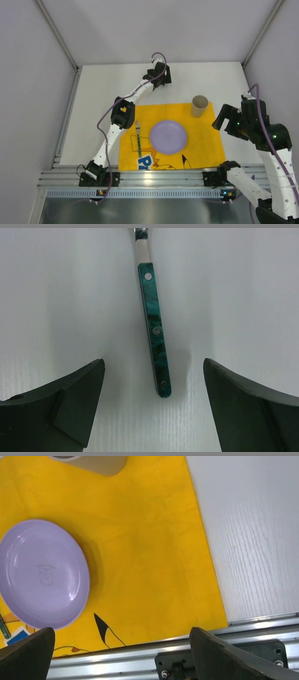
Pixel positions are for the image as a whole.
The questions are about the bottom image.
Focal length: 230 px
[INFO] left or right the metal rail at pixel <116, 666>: left
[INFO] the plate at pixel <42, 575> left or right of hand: left
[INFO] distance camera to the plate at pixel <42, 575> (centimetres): 42.9
